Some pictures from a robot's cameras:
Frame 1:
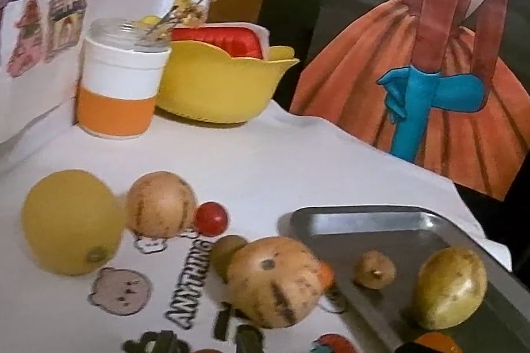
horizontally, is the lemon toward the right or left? left
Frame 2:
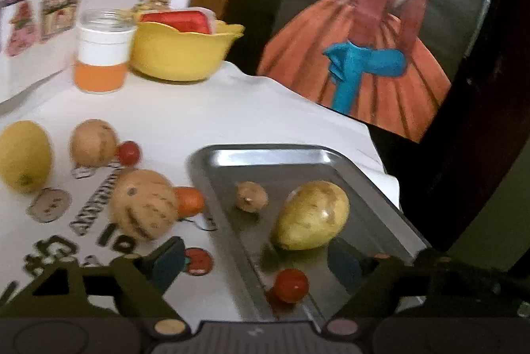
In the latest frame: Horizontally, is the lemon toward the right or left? left
